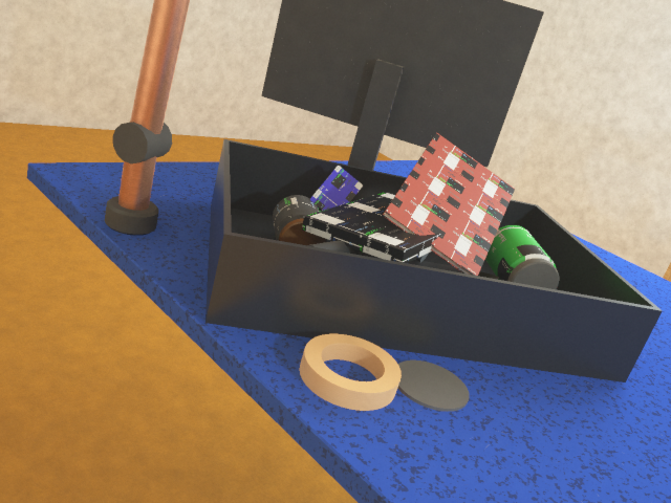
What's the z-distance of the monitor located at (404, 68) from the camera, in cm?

135.4 centimeters

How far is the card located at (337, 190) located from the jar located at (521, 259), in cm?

31.5 centimeters

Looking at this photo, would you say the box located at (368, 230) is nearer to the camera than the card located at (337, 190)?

Yes

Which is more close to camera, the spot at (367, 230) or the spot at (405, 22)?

The spot at (367, 230)

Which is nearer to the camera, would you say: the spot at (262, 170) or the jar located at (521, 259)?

The jar located at (521, 259)

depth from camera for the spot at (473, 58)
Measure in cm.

131.6 centimeters

